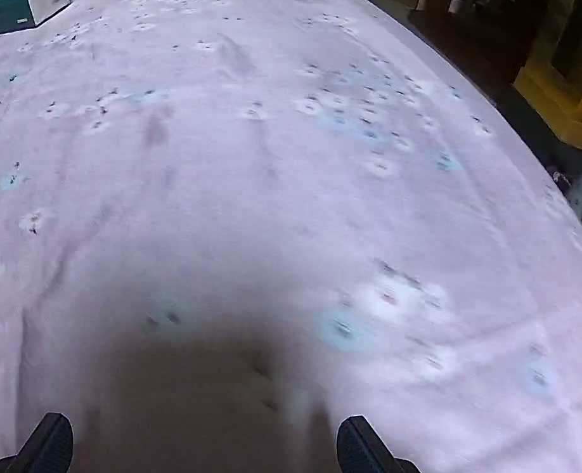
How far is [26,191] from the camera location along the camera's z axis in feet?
0.613

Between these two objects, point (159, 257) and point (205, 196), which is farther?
point (205, 196)

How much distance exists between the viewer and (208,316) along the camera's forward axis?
153 millimetres

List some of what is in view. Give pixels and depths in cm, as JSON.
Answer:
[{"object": "teal tissue box", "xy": [16, 6], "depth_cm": 33.8}]

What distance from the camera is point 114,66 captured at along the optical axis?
0.283 m

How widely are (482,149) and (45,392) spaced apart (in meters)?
0.304

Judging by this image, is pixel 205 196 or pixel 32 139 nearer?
pixel 205 196

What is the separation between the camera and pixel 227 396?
134 mm

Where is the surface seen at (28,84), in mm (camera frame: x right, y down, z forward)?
(-215, -148, 267)

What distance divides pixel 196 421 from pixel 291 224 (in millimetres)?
102

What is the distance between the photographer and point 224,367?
141mm

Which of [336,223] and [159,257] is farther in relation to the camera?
[336,223]

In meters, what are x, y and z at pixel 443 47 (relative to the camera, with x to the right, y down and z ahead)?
(1.160, -1.398, 2.448)

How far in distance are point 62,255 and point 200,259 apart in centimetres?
6.8

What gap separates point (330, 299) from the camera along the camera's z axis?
0.166m

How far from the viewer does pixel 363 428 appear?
3.98 inches

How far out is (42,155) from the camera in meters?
0.207

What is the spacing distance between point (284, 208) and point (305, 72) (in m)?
0.154
